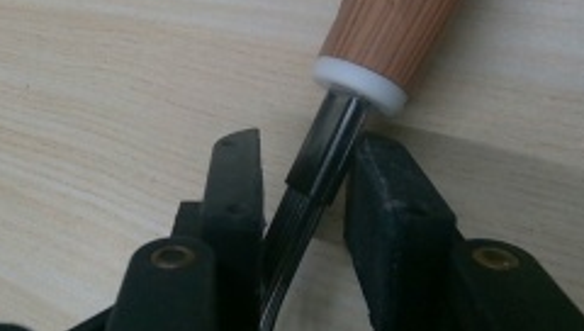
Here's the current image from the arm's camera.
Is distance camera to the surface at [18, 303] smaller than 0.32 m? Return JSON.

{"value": true}

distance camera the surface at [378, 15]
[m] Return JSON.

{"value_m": 0.095}

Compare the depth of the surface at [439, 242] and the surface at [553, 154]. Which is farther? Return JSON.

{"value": "surface at [553, 154]"}

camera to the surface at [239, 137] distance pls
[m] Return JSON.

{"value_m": 0.094}

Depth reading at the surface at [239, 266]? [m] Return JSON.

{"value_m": 0.072}

